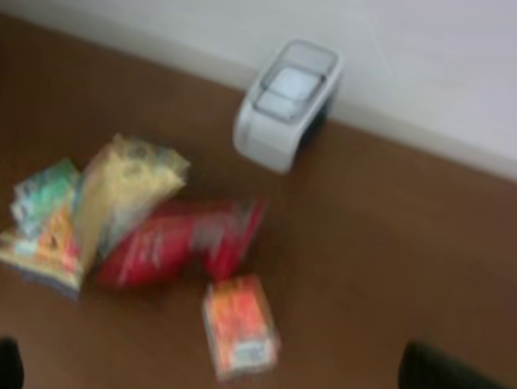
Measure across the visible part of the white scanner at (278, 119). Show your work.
Physical size ≈ 17.9 cm
Opposite edges: (257, 162), (316, 45)
Size in the image = √((316 - 257)² + (162 - 45)²) = 131 px
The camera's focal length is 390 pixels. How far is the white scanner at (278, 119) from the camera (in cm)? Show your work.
Distance = focal length · physical size / size in the image = 390 · 17.9 / 131 = 53.3 cm
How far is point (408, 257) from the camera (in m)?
0.424
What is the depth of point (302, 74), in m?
0.505
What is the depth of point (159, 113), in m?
0.614
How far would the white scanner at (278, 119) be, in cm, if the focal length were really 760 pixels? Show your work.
Distance = focal length · physical size / size in the image = 760 · 17.9 / 131 = 103.8 cm
